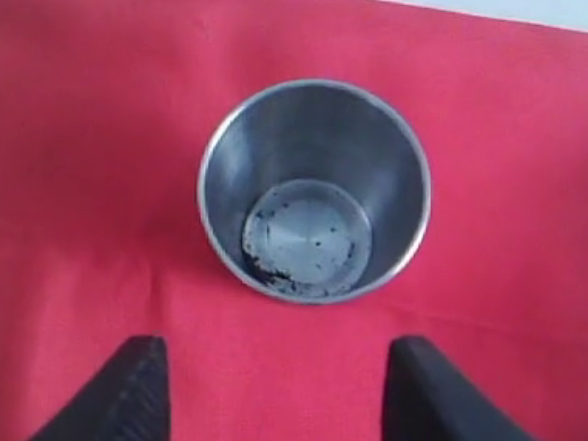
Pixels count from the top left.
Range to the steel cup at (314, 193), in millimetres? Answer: 331 millimetres
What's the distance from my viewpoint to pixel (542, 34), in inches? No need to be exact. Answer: 13 inches
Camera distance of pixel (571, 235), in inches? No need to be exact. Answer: 12 inches
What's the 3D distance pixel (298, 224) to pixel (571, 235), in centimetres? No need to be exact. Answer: 11 centimetres
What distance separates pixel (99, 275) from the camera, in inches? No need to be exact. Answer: 13 inches
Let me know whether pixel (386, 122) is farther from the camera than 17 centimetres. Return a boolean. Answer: true
